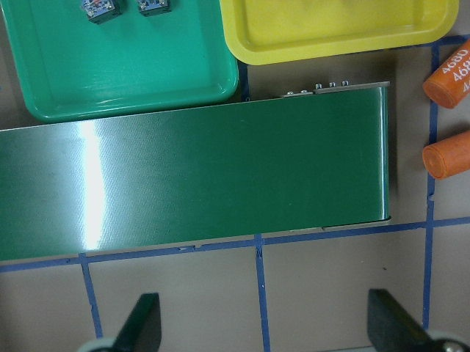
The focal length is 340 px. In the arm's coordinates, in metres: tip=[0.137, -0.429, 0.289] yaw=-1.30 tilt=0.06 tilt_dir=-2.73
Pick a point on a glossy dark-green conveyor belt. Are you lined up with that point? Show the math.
Glossy dark-green conveyor belt: pixel (273, 165)
Where the gripper would land: (245, 193)
Gap right in the picture ≈ 0.030 m
Gap up in the picture ≈ 0.031 m
Picture right, in the arm's axes = (cos(yaw), sin(yaw)) = (cos(-1.30), sin(-1.30)) = (0.267, -0.964)
Picture up, in the arm's axes = (-sin(yaw), cos(yaw)) = (0.964, 0.267)
Move = gap right × picture right + gap up × picture up = 0.030 × (0.267, -0.964) + 0.031 × (0.964, 0.267) = (0.038, -0.021) m
Target = tip + move = (0.137, -0.429) + (0.038, -0.021) = (0.175, -0.450) m
Distance to move = √(0.038² + (-0.021)²) = 0.043 m
Lined up (within 0.02 m)? 0.043 ≥ 0.02, so no
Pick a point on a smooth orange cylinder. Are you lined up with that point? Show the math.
Smooth orange cylinder: pixel (446, 158)
Where the gripper would land: (245, 193)
Gap right in the picture ≈ 0.241 m
Gap up in the picture ≈ 0.031 m
Picture right, in the arm's axes = (cos(yaw), sin(yaw)) = (cos(-1.30), sin(-1.30)) = (0.267, -0.964)
Picture up, in the arm's axes = (-sin(yaw), cos(yaw)) = (0.964, 0.267)
Move = gap right × picture right + gap up × picture up = 0.241 × (0.267, -0.964) + 0.031 × (0.964, 0.267) = (0.094, -0.224) m
Target = tip + move = (0.137, -0.429) + (0.094, -0.224) = (0.231, -0.653) m
Distance to move = √(0.094² + (-0.224)²) = 0.243 m
Lined up (within 0.02 m)? 0.243 ≥ 0.02, so no
